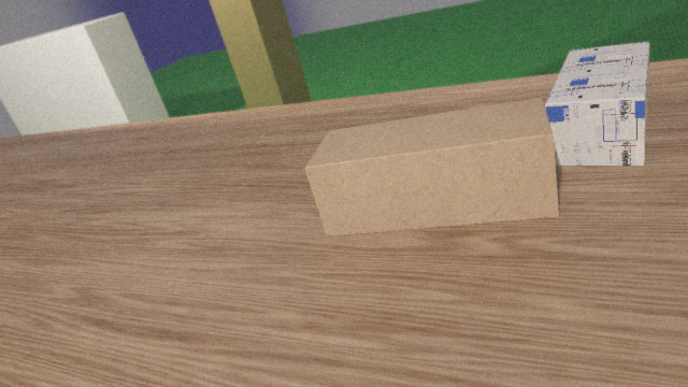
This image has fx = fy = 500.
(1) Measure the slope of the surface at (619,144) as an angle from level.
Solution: 90°
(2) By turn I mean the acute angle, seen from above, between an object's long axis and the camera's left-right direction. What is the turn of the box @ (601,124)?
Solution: 61°
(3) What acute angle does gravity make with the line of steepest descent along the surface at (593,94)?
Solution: 90°
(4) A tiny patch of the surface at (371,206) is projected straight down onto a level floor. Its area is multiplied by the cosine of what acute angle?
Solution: 90°
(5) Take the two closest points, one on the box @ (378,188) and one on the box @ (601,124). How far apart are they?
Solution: 0.007 meters
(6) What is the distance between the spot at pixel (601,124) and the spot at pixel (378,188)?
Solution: 0.152 meters
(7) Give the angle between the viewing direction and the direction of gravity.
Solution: 64°
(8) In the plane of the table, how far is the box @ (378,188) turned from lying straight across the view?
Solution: 14°
